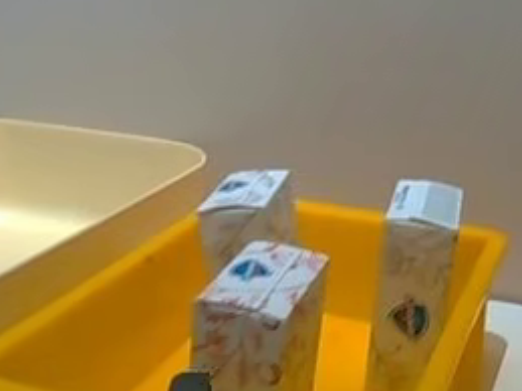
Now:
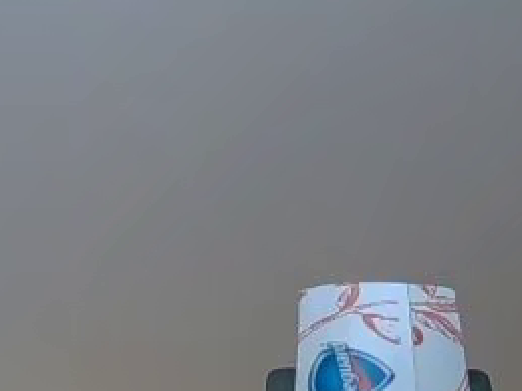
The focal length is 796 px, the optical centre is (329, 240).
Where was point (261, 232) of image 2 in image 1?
out of view
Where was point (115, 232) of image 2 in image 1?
out of view
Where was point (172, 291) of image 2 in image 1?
out of view
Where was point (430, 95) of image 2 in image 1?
out of view
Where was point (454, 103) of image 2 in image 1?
out of view
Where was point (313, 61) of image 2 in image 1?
out of view
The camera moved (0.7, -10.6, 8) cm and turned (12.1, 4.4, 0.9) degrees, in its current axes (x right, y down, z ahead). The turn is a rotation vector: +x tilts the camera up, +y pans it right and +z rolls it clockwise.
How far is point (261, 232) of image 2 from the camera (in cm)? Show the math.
Same point in image 1: out of view, so can't triangulate
Depth ≈ 42.9 cm
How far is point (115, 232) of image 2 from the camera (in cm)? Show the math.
Same point in image 1: out of view, so can't triangulate
Depth ≈ 45.4 cm
